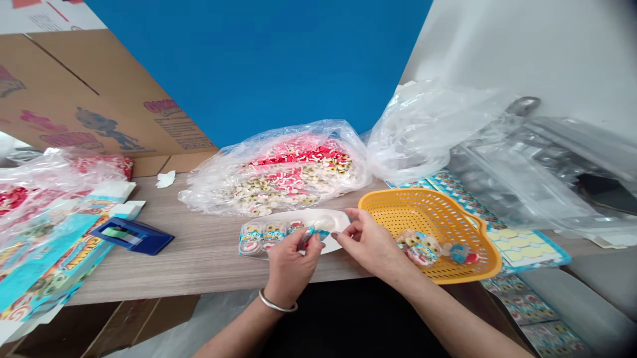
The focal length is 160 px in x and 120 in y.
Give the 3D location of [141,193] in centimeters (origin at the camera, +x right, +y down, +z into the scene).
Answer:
(-60.4, 7.1, 54.3)

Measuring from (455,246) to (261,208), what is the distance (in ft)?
1.572

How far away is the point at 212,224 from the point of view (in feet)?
1.450

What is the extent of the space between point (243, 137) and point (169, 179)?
355 millimetres

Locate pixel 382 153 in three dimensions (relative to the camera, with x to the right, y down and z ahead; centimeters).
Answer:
(15.9, -7.8, 35.6)

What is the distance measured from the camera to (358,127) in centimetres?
48.5

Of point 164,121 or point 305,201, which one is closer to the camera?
point 305,201

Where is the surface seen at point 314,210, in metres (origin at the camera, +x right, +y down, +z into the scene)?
(0.002, 0.118, 0.426)

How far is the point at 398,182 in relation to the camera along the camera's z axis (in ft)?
1.623

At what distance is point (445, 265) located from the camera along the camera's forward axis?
0.324 m

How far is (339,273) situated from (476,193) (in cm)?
49.2

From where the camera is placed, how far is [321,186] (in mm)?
495

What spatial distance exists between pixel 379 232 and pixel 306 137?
16.09 inches

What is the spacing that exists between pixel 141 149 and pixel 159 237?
49.8 centimetres

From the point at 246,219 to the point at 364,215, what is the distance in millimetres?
340

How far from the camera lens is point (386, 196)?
1.368ft

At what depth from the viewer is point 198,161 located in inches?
24.99

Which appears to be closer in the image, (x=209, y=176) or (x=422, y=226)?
(x=422, y=226)

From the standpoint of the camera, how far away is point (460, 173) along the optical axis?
1.623 ft

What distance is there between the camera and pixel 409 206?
440 millimetres
